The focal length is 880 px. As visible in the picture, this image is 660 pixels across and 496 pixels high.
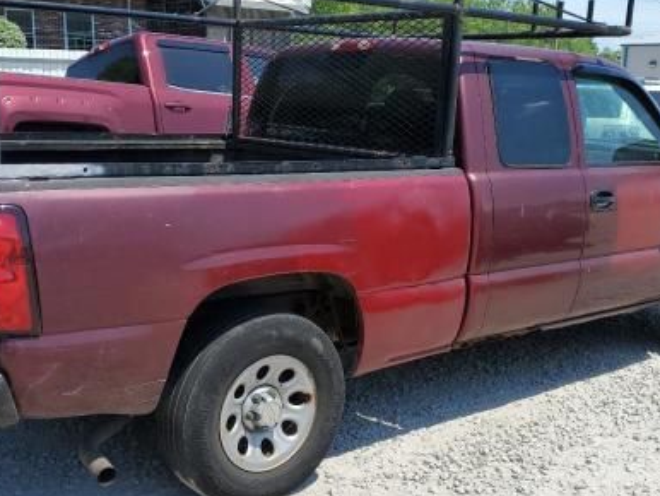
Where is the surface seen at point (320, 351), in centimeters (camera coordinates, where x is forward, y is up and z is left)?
(358, -42, 4)

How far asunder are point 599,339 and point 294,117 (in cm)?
272

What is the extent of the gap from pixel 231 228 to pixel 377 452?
1.49 metres

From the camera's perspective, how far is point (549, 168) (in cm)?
446

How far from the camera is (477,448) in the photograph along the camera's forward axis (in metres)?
4.20

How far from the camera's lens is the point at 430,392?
16.1 feet

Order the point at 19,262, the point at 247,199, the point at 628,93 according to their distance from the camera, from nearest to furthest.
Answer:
the point at 19,262 < the point at 247,199 < the point at 628,93

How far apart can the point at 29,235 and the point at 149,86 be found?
5.50 meters

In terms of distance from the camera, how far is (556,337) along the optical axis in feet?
19.8

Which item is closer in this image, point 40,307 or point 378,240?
point 40,307

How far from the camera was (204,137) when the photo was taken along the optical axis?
528cm

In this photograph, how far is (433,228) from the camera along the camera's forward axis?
3.89 m

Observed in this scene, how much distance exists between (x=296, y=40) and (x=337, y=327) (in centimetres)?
186

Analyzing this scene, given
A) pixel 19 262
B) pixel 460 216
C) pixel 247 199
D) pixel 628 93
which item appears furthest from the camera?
pixel 628 93

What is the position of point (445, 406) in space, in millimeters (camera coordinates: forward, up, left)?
(4712, -853, -622)

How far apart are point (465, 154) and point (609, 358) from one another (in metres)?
2.28

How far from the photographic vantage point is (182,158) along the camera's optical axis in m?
5.17

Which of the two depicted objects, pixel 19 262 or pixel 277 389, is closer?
pixel 19 262

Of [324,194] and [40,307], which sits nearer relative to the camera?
[40,307]

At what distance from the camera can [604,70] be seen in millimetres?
4962

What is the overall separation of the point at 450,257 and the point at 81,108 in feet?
15.5

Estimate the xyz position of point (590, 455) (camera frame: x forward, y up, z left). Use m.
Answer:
(4.20, -1.00, -1.25)

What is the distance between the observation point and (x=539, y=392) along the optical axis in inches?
197
